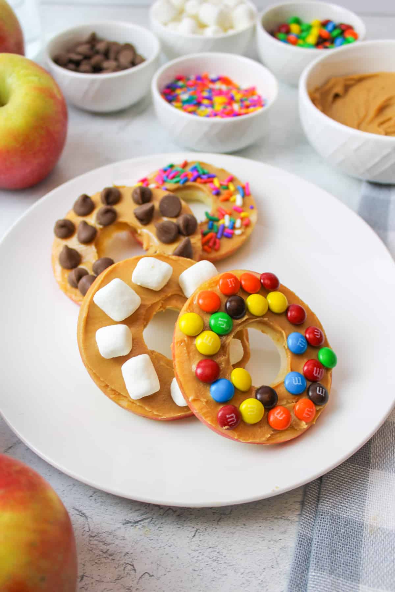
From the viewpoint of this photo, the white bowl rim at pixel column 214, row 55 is 56.2 cm away.
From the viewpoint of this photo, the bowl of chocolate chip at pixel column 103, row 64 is 55.5 cm away.
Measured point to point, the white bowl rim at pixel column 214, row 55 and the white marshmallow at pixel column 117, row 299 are 23.7 cm apart.
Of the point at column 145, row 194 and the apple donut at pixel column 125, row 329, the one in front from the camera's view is the apple donut at pixel column 125, row 329.
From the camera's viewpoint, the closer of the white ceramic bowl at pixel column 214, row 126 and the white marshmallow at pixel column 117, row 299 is the white marshmallow.
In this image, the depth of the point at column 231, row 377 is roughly 39.0 cm.
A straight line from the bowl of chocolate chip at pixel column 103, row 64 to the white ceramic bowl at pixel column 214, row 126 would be 10.3 cm long.
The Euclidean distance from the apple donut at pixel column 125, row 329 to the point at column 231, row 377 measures 5.6 cm.
